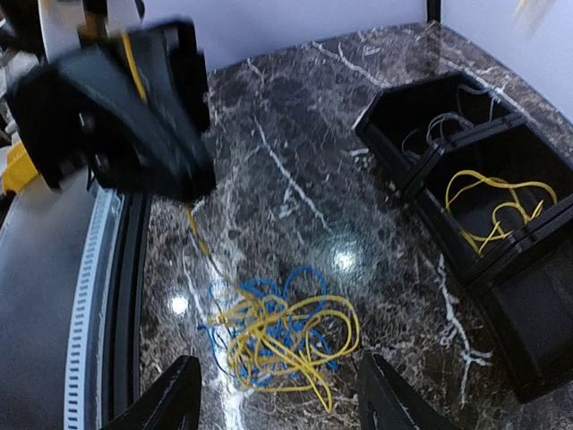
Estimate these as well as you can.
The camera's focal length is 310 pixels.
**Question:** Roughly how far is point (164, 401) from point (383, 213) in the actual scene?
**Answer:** approx 31.1 cm

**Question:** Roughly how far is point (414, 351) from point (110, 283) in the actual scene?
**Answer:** approx 37.3 cm

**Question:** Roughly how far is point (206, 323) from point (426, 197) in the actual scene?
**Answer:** approx 26.2 cm

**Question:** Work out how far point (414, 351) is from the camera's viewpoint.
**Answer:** Roughly 24.1 cm from the viewpoint.

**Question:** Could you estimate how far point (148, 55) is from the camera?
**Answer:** The depth is 10.2 cm.

